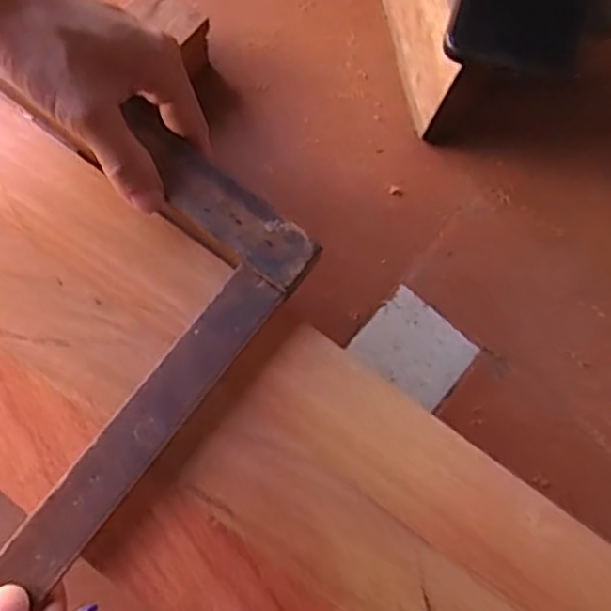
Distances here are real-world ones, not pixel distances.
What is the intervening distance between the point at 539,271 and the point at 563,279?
0.059ft

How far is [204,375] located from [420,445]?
0.118 metres

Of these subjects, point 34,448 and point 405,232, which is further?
point 405,232

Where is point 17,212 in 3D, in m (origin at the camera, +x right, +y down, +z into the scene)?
(-0.159, -0.051, 0.372)

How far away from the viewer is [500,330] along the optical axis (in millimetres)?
504

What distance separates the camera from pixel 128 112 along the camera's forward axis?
1.239ft

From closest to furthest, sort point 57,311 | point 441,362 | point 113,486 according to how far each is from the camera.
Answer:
point 113,486 → point 57,311 → point 441,362

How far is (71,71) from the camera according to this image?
311 millimetres

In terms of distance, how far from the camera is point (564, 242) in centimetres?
52.7

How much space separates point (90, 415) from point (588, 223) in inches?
15.22

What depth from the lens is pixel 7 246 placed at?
1.203ft

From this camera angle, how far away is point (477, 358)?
1.626ft

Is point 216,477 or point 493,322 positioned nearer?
point 216,477

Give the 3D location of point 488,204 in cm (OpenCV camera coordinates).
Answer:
(13.4, -7.5, 52.9)

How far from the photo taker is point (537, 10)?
1.393ft

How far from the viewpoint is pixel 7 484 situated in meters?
0.340

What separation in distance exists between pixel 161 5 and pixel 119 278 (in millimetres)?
225

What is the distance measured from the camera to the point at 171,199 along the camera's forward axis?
365 mm

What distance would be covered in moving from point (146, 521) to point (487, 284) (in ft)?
0.974

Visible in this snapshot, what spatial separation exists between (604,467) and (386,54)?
0.340 meters

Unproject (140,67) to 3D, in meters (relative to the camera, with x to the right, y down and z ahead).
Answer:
(-0.082, -0.118, 0.339)

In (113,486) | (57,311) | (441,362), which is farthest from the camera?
(441,362)

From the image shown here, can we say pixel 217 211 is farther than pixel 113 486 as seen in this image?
Yes
